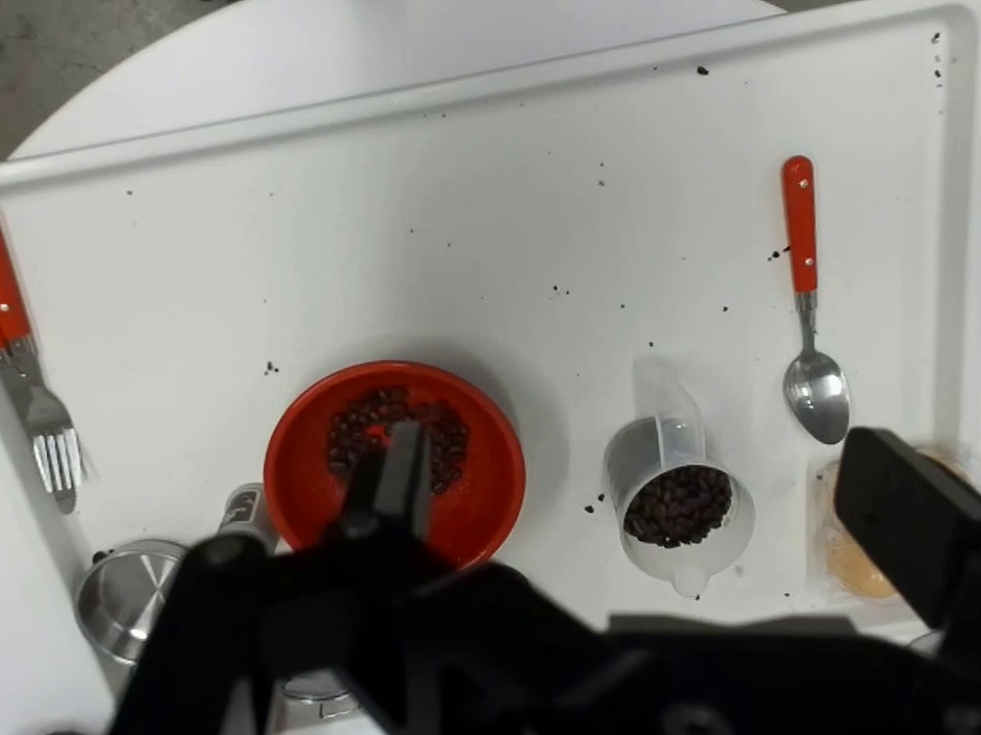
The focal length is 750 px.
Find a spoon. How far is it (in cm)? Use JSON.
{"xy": [813, 376], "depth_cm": 51.5}
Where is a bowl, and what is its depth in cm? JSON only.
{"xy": [477, 506], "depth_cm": 52.8}
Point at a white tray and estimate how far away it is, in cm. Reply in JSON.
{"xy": [436, 223], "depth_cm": 47.9}
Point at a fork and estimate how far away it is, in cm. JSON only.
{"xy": [46, 420], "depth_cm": 50.8}
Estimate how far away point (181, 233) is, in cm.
47.4
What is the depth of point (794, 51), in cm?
44.6
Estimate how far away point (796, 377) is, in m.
0.52
